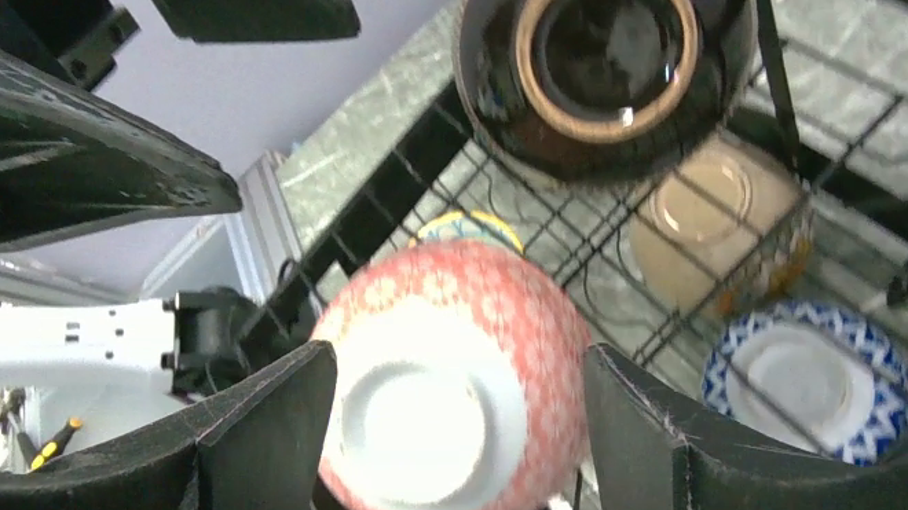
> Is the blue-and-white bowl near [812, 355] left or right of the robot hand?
right
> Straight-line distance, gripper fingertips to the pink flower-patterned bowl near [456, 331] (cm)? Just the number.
3.9
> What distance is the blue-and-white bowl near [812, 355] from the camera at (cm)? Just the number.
30.7
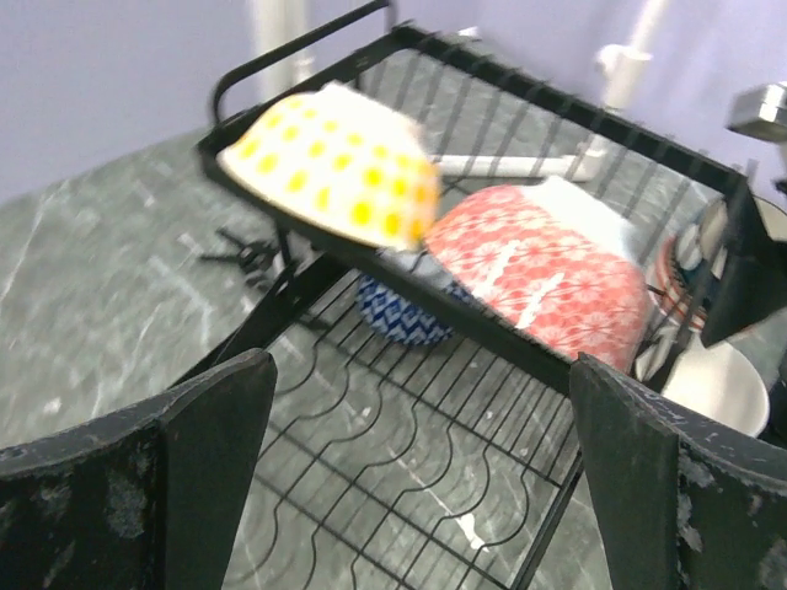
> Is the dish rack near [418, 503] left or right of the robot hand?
left
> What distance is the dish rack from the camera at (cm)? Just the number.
42.6
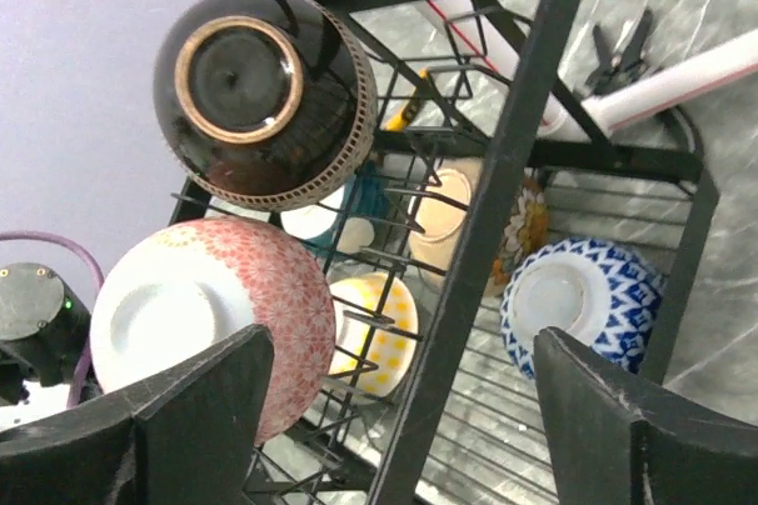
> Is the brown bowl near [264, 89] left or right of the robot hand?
left
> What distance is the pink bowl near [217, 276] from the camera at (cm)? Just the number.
22.2
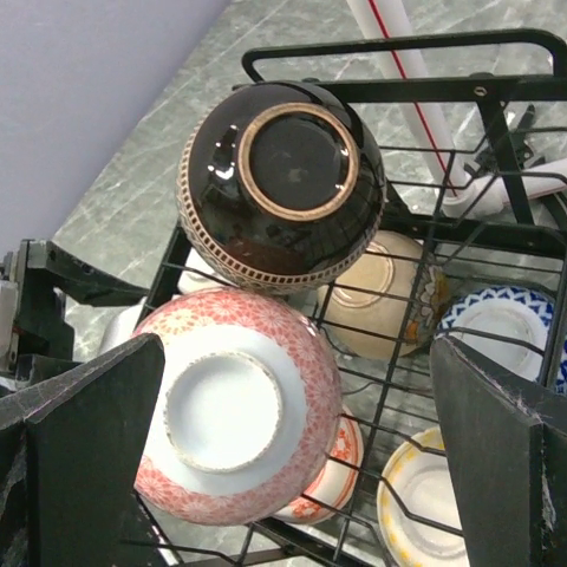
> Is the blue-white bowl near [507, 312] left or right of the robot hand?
right
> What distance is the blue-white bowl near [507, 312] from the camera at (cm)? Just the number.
36.5
